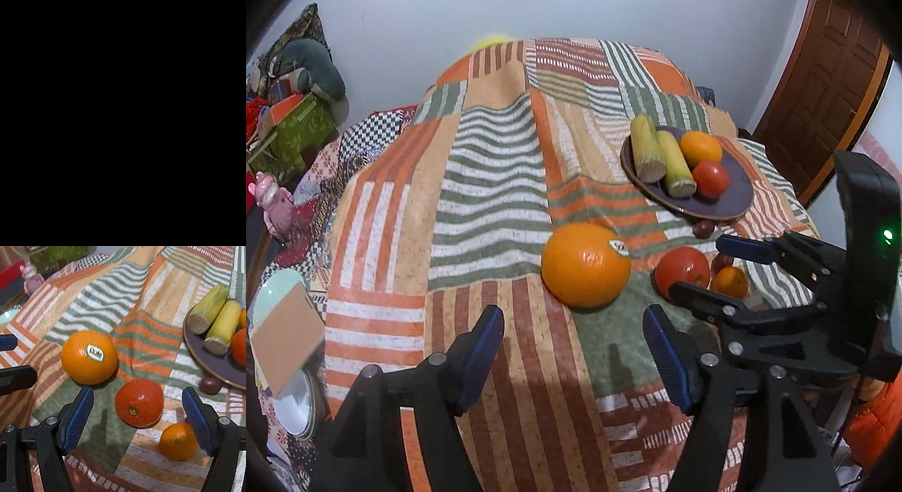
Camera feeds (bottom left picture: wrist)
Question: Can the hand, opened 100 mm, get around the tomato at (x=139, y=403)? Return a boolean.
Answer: true

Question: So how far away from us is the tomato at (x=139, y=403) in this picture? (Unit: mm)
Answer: approx. 122 mm

